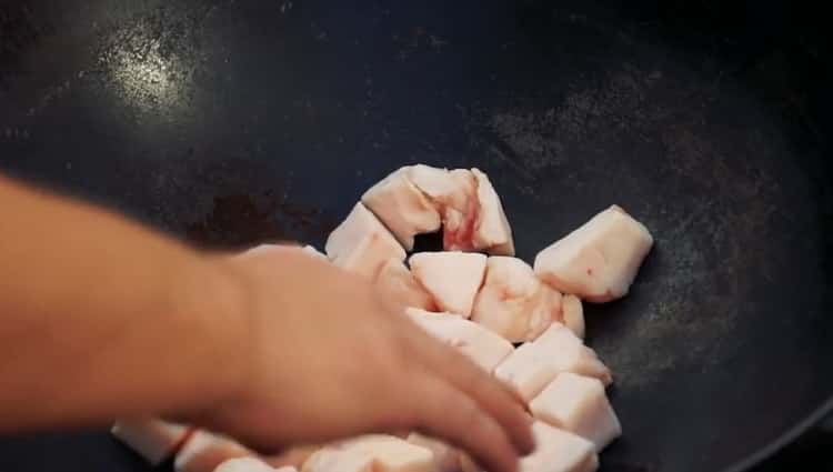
depth of the white fatty meat chunk near [596, 257]: 651 mm
the white fatty meat chunk near [596, 257] ↔ the spot at [150, 397] distance: 266 mm
the spot at [391, 190] z-depth: 681 mm
range to the spot at [329, 138]: 712 mm
the spot at [150, 397] camera distance: 429 mm
distance from the spot at [484, 123] to the spot at [329, 138]: 68 mm
